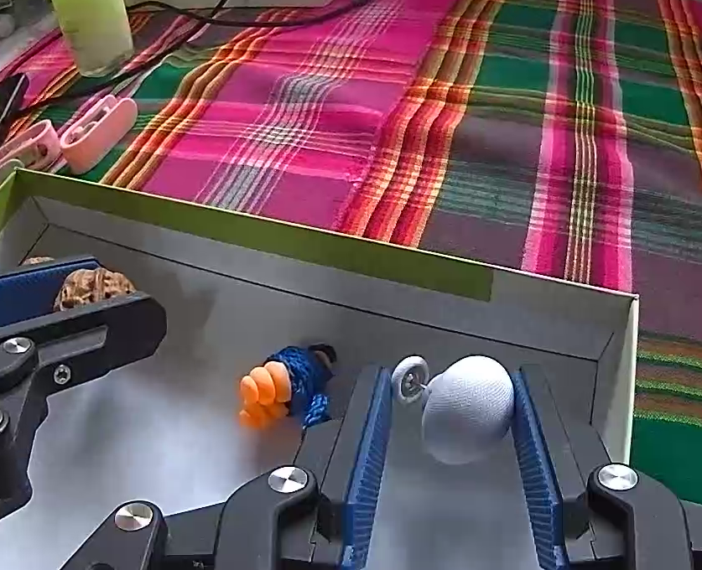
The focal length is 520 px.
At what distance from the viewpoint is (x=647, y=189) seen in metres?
0.179

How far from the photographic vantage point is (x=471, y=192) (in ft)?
0.623

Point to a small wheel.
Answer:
(411,380)

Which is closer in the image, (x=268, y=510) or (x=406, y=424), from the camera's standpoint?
(x=268, y=510)

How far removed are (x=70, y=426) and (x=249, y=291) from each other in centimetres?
8.0

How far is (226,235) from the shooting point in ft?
0.524

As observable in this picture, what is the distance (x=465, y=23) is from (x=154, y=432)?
0.890 ft

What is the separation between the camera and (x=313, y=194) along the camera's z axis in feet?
0.658

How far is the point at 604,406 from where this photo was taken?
0.122 metres

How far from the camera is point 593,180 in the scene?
7.24 inches

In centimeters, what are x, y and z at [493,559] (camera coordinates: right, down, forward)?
(3.3, 7.0, 11.4)

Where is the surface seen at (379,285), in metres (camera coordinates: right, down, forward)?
(0.008, 0.000, 0.149)

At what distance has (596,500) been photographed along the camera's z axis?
0.071m

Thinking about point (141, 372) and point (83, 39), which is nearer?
point (141, 372)

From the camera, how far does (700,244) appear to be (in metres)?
0.160

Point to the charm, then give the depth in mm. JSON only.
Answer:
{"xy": [285, 395], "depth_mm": 132}

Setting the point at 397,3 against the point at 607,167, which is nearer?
the point at 607,167

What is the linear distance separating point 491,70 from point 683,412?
0.628 ft

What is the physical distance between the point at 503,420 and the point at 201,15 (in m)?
0.348
